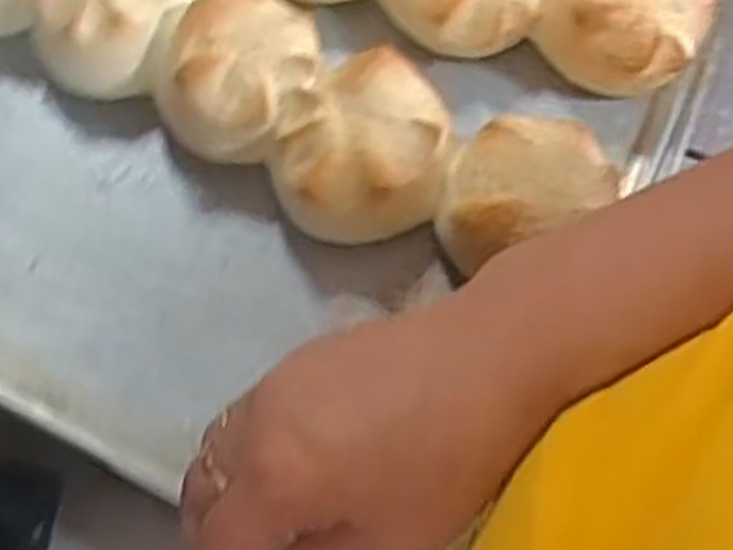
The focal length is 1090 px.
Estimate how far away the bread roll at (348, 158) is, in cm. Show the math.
Endpoints: (362, 50), (362, 245)
Actual span ~ 8.3 cm
Span in pixels = 245 - 50 = 195 px
Distance = focal length * actual span / span in pixels = 1090 * 8.3 / 195 = 46.4 cm
